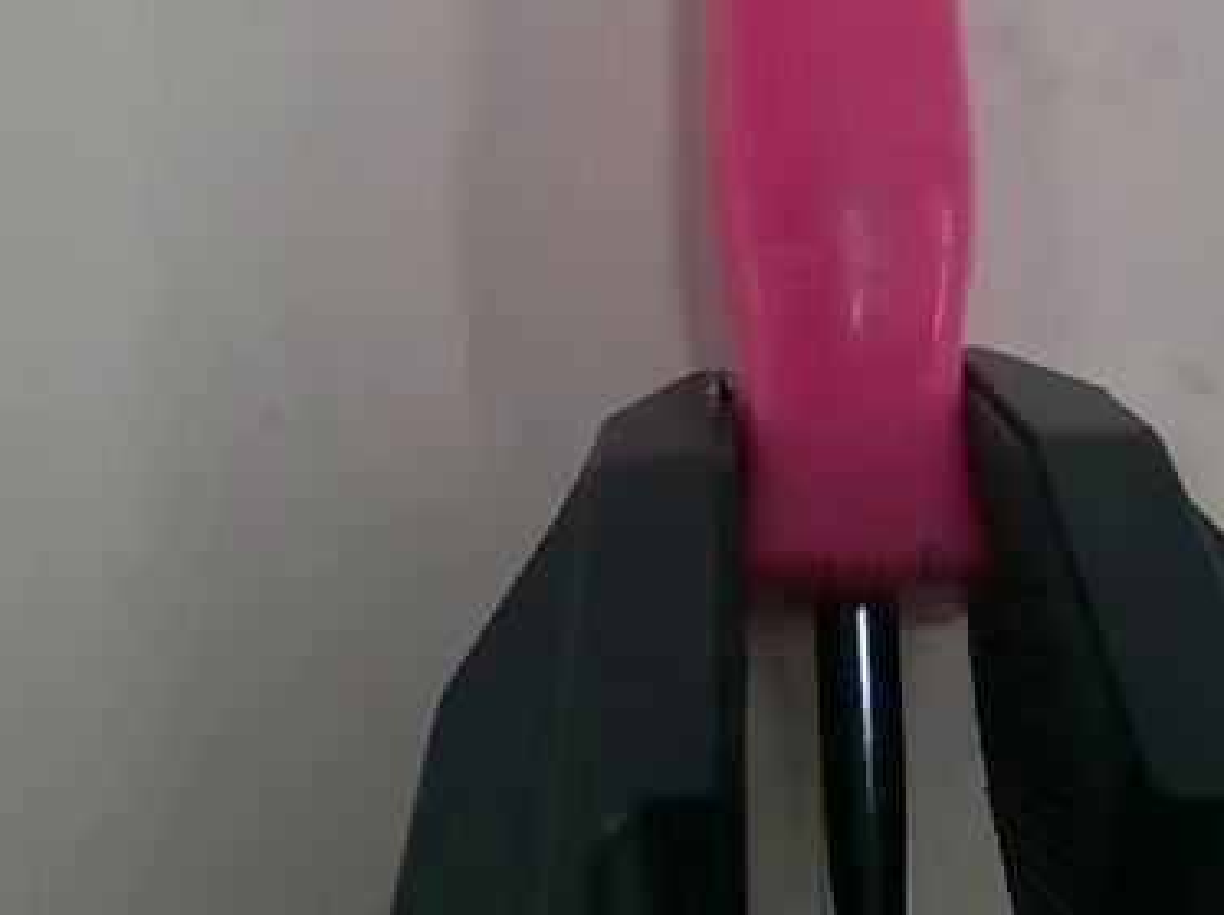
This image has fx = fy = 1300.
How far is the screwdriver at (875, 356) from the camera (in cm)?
8.7
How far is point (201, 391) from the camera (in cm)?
11.1
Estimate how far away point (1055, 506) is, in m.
0.071
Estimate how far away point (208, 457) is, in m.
0.108
